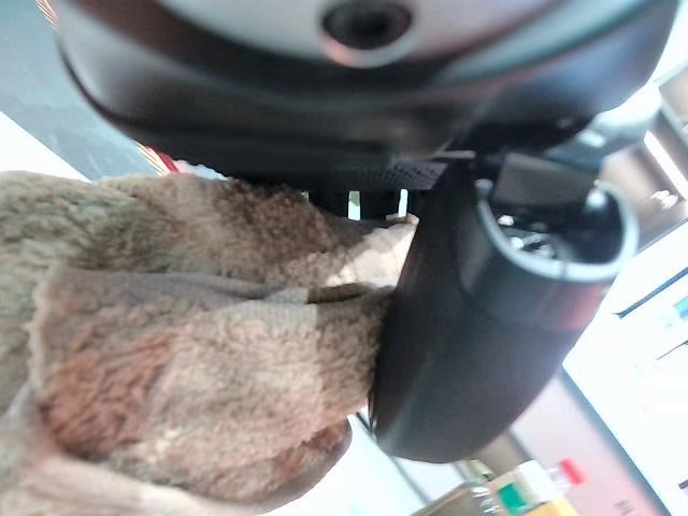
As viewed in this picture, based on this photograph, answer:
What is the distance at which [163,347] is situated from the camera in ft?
0.22

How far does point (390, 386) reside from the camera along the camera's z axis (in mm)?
78

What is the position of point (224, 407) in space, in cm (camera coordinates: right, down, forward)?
(-2.9, 2.9, 7.1)

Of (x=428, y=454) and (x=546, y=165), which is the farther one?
(x=428, y=454)

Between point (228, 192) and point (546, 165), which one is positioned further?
point (228, 192)

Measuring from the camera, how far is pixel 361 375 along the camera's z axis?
8.3 cm

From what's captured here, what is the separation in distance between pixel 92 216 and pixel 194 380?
1.54 inches

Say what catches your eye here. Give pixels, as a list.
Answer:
- cloth [161, 364]

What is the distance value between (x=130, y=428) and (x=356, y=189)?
72 millimetres

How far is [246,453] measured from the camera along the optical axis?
7.5cm

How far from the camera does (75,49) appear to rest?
4.3 centimetres

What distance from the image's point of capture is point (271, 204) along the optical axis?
7.7 centimetres

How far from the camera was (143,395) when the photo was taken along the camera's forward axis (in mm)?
66

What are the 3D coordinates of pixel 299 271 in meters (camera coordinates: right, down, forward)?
(-0.014, 0.000, 0.080)

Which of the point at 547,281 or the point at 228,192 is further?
the point at 228,192

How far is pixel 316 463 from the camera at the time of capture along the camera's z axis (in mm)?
87

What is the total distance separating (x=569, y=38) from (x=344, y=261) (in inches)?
2.32

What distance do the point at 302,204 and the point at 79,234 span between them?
0.04 metres
